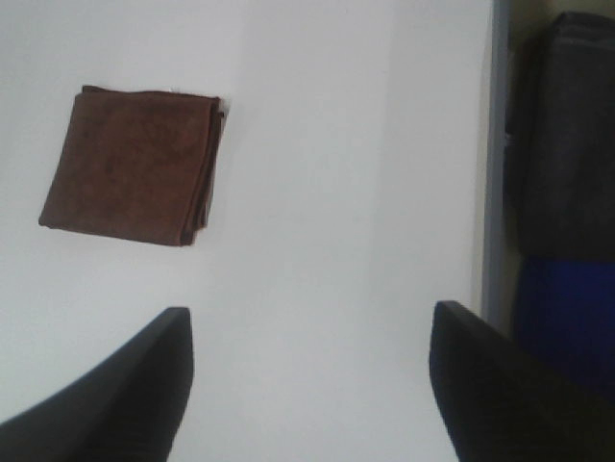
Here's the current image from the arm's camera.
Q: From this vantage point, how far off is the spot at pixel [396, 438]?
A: 40.1 centimetres
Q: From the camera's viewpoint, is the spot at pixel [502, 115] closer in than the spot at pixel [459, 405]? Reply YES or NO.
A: NO
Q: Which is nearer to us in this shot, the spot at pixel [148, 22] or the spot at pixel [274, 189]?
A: The spot at pixel [274, 189]
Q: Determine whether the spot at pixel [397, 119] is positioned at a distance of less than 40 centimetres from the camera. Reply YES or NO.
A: NO
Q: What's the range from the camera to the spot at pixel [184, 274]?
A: 47.5 centimetres
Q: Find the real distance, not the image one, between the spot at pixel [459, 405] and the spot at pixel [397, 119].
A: 39.6 centimetres
